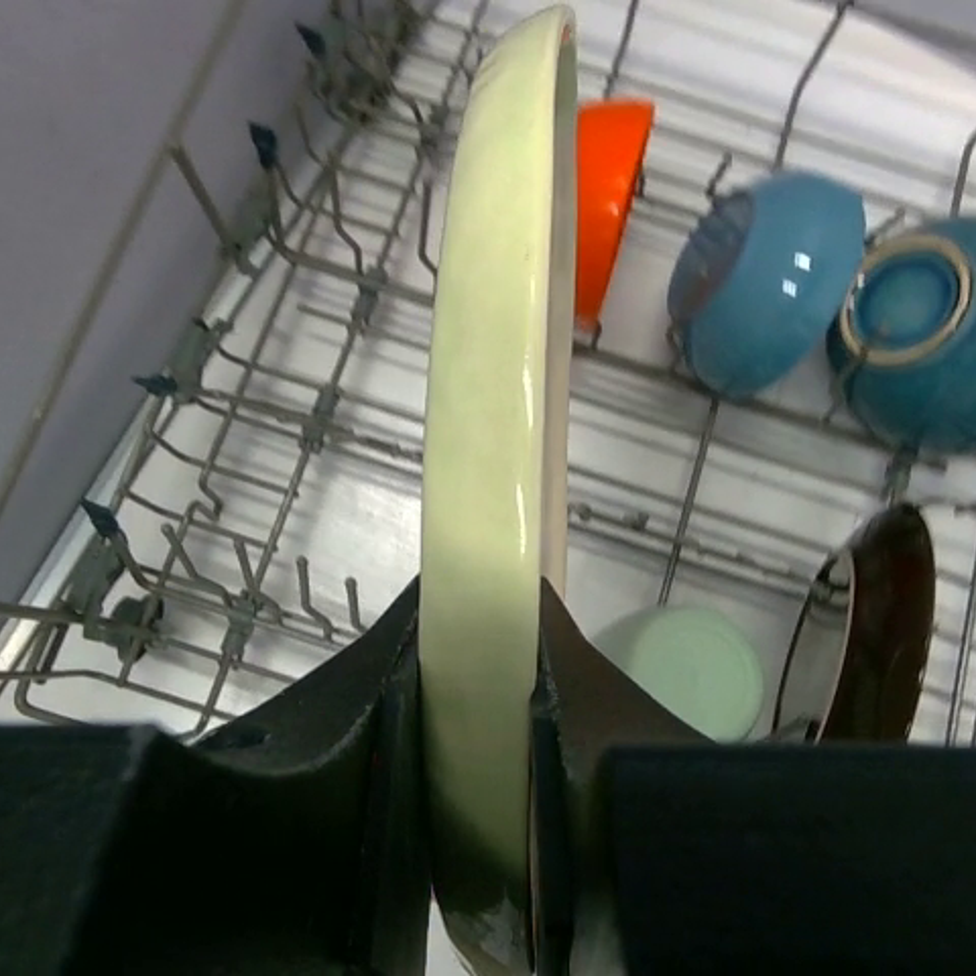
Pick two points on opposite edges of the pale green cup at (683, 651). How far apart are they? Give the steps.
Actual span ≈ 5.7 cm
Edges: (637, 611), (756, 714)
Span in pixels = sqrt((756 - 637)^2 + (714 - 611)^2) = 157 px
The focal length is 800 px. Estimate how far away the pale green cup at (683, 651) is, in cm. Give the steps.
Distance from the camera = focal length * actual span / span in pixels = 800 * 5.7 / 157 = 29.0 cm
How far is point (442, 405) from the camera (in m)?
0.100
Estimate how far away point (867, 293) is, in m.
0.383
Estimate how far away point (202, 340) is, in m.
0.409
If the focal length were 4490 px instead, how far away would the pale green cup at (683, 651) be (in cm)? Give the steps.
Distance from the camera = focal length * actual span / span in pixels = 4490 * 5.7 / 157 = 163.0 cm
